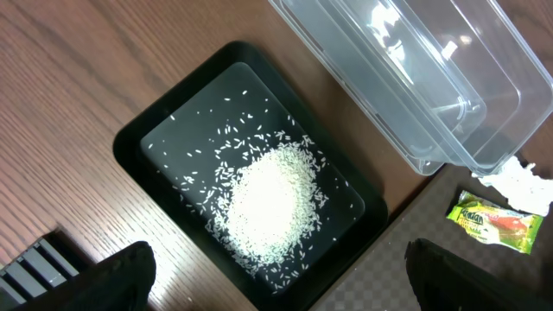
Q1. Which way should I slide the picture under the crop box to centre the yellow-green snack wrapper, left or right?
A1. Left

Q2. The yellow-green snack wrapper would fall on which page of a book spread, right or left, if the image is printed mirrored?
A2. Left

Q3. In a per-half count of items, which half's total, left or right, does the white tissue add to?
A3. Right

